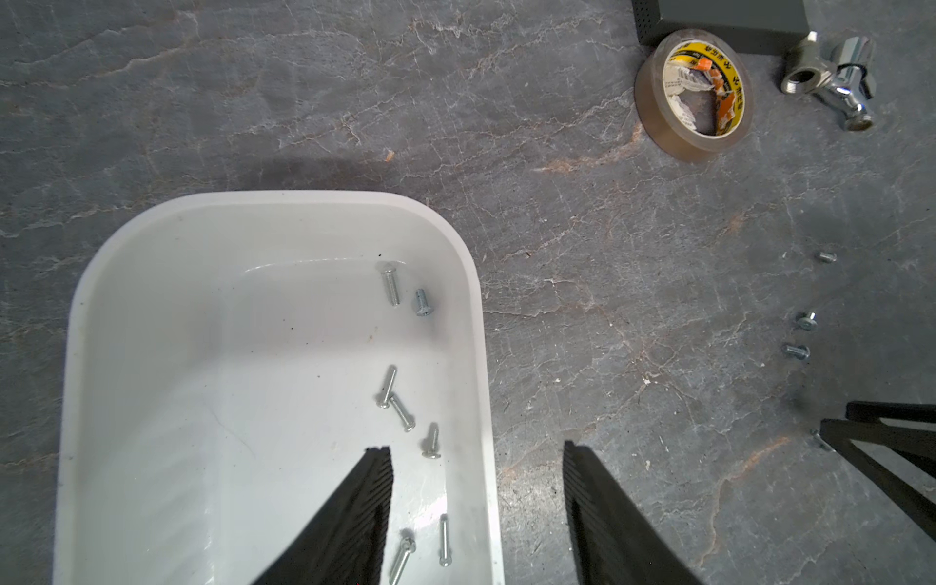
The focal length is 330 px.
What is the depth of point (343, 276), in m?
0.206
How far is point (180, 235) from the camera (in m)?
0.146
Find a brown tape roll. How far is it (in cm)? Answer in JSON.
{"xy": [690, 45], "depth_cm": 27.0}
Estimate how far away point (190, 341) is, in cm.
17.7
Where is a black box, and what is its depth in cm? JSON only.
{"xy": [762, 27], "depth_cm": 27.8}
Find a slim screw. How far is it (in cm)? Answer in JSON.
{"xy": [430, 454], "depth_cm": 19.9}
